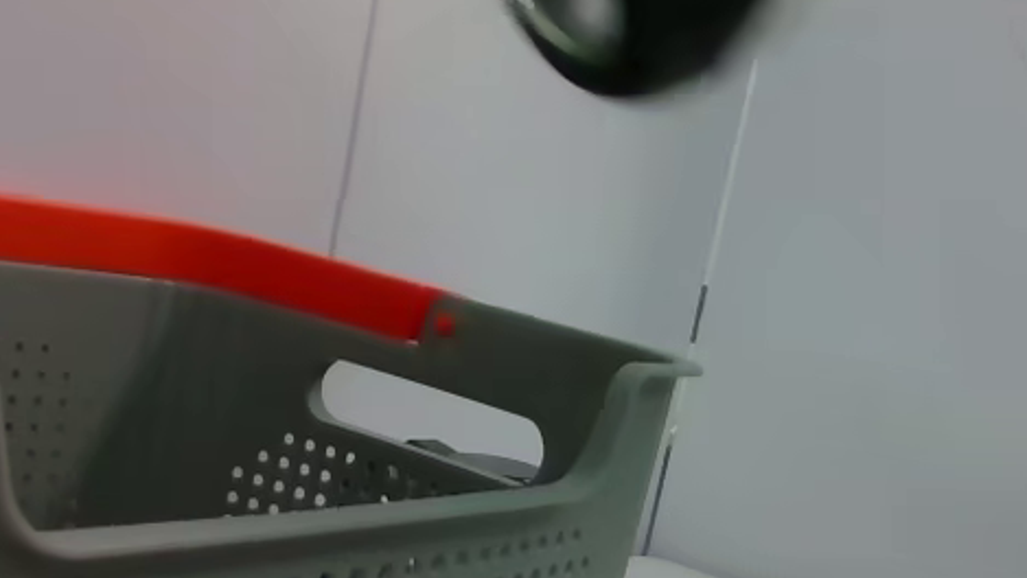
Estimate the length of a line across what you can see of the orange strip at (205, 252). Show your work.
Actual size ≈ 2.3 cm
Edges: (200, 285), (210, 229)
Apparent size = √((210 - 200)² + (285 - 229)²) = 57 px
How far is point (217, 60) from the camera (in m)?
0.552
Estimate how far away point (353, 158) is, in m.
0.633
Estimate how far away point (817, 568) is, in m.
0.968
